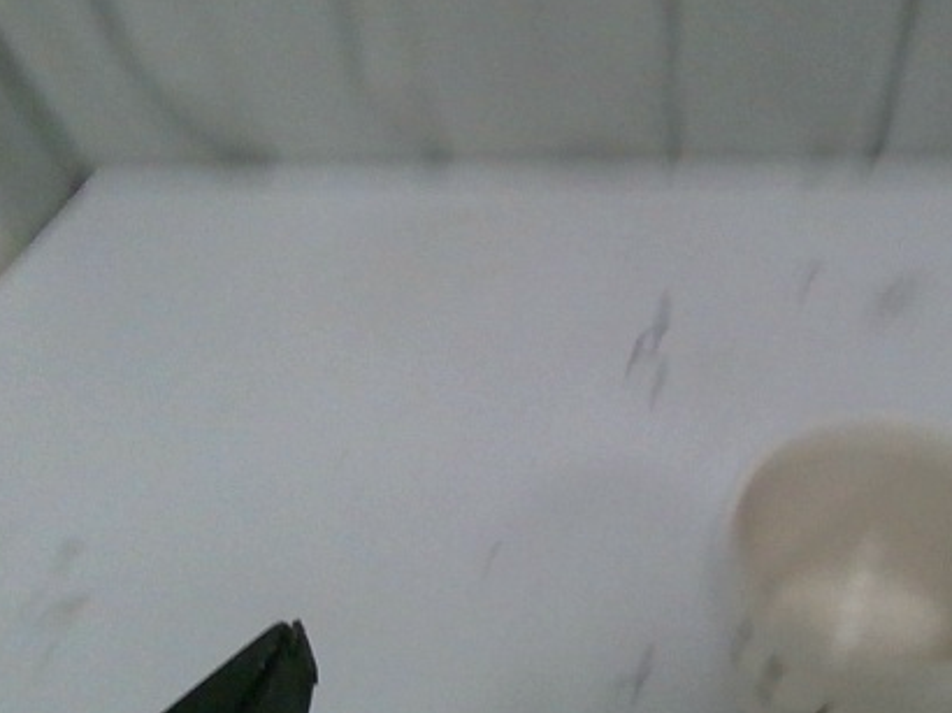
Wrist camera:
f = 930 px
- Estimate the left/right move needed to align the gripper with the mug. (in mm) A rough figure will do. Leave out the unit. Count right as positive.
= +105
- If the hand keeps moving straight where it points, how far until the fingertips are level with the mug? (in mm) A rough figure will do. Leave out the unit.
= 194
